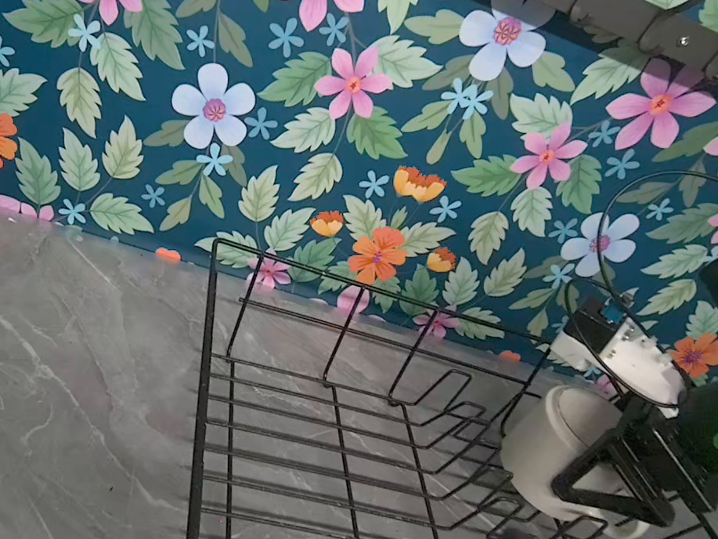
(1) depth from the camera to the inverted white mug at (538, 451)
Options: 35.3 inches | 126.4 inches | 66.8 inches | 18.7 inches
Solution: 18.7 inches
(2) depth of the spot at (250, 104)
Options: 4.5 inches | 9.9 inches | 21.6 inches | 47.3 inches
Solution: 21.6 inches
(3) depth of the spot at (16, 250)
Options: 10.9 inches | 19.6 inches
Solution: 19.6 inches
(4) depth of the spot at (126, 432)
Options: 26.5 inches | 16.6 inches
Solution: 16.6 inches
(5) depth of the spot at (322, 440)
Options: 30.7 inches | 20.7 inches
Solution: 20.7 inches
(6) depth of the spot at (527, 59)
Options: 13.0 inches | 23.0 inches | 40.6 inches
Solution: 23.0 inches
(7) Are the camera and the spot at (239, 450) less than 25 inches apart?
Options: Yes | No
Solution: Yes
